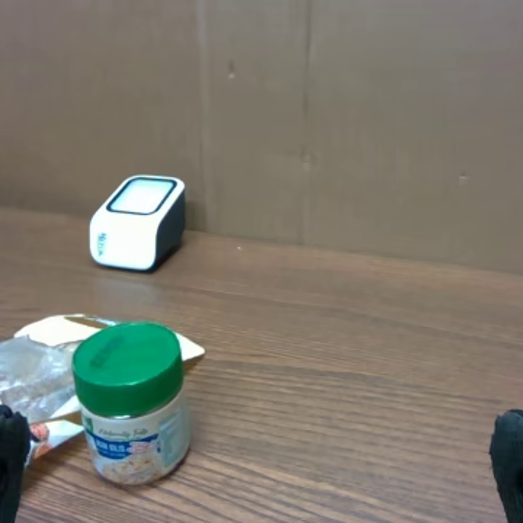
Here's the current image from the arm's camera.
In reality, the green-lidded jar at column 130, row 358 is 6.0 cm wide.
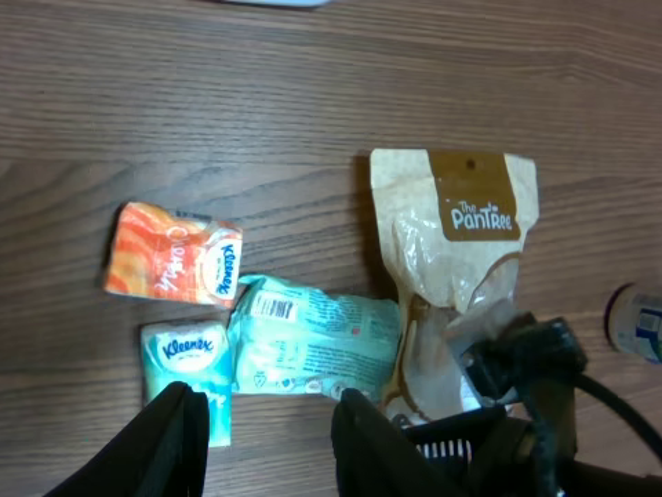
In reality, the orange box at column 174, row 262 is 5.1 cm wide.
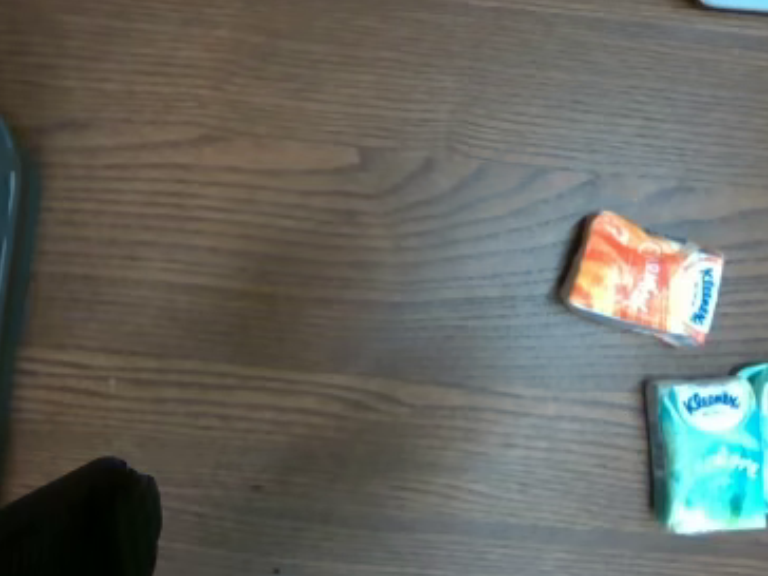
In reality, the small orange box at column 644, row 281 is 4.9 cm wide.
